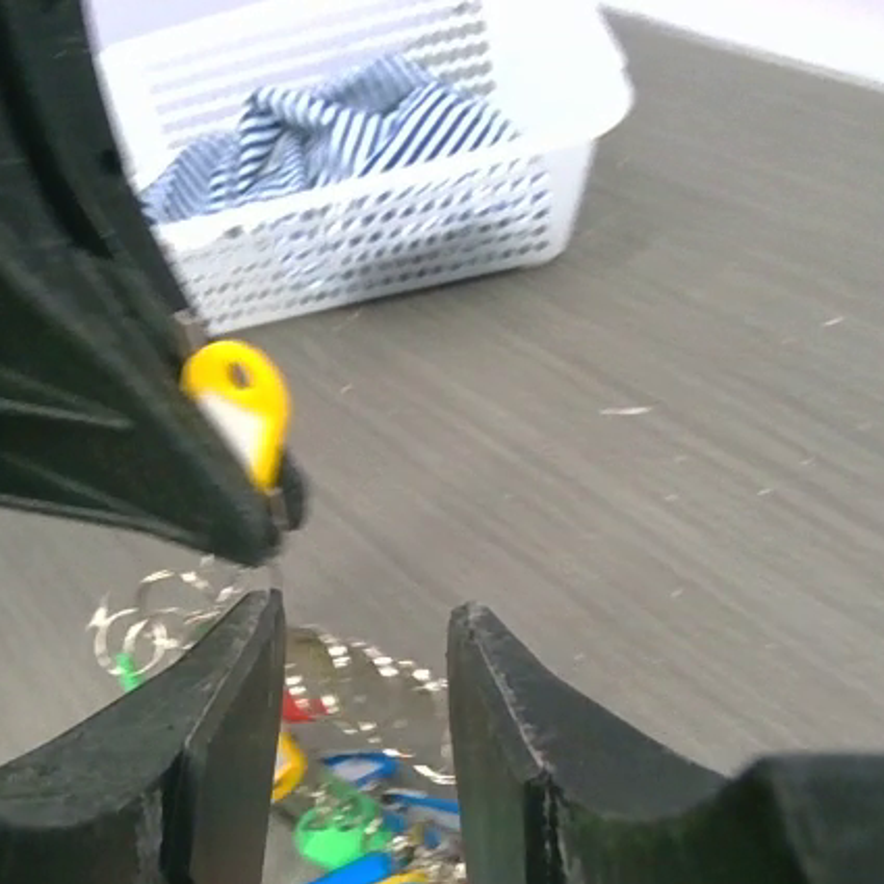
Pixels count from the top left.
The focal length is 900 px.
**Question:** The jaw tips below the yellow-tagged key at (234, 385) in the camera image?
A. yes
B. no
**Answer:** A. yes

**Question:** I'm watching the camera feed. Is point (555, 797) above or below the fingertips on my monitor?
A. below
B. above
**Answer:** A. below

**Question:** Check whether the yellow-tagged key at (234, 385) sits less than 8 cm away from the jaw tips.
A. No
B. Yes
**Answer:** B. Yes

